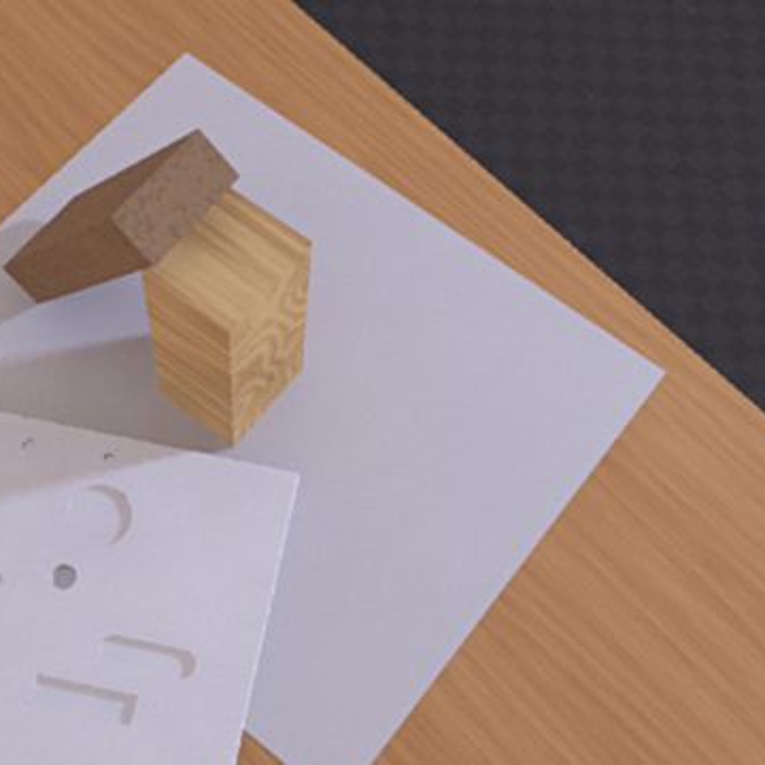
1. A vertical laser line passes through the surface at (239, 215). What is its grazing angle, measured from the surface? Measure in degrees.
90 degrees.
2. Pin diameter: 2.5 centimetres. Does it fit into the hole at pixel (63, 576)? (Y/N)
N.
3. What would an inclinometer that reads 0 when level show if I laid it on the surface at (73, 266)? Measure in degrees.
90 degrees.
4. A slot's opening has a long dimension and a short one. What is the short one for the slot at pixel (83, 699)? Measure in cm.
1.3 centimetres.
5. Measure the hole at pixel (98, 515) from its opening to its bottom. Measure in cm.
0.3 centimetres.
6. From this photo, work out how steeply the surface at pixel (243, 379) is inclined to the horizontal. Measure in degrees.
90 degrees.
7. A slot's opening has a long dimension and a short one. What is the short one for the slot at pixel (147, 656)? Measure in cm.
1.3 centimetres.
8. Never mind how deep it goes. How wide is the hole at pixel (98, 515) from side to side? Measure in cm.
3.0 centimetres.
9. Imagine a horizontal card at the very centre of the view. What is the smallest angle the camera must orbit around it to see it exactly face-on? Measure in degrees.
26 degrees.
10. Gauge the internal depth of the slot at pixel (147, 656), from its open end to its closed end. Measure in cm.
0.3 centimetres.
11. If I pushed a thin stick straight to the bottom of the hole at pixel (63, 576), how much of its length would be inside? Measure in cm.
0.6 centimetres.
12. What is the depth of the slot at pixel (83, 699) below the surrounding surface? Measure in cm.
0.3 centimetres.
